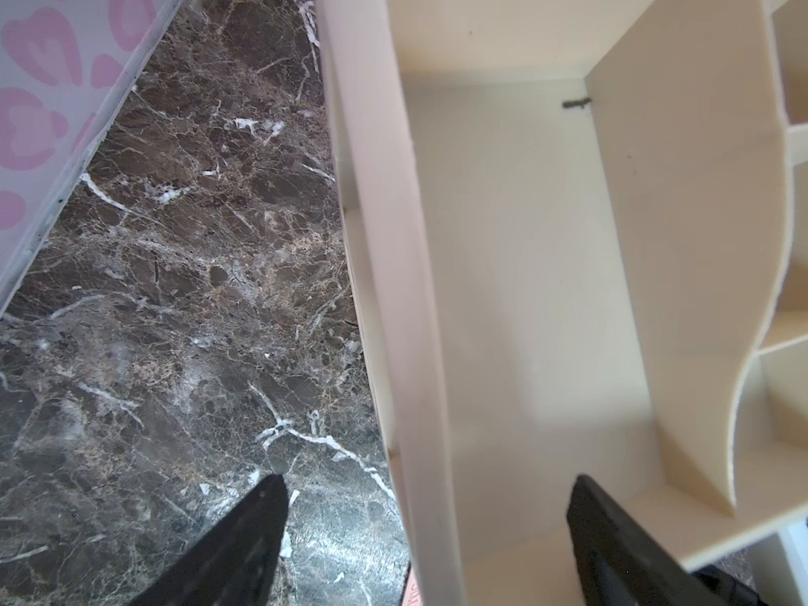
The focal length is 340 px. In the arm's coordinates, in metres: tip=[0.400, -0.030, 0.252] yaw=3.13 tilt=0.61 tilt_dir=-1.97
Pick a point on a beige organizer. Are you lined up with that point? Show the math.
Beige organizer: at (630, 314)
Spot straight below the gripper: (362, 382)
Offset right in the picture ≈ 0.074 m
Offset up in the picture ≈ 0.048 m
Picture right, in the arm's axes = (cos(yaw), sin(yaw)) = (cos(3.13), sin(3.13)) = (-1.000, 0.012)
Picture up, in the arm's axes = (-sin(yaw), cos(yaw)) = (-0.012, -1.000)
Move = offset right · picture right + offset up · picture up = 0.074 · (-1.000, 0.012) + 0.048 · (-0.012, -1.000) = (-0.075, -0.047) m
Goal = tip + move = (0.400, -0.030) + (-0.075, -0.047) = (0.325, -0.077) m
Length of the move = √((-0.075)² + (-0.047)²) = 0.089 m
Lined up (within 0.02 m)? 0.089 ≥ 0.02, so no
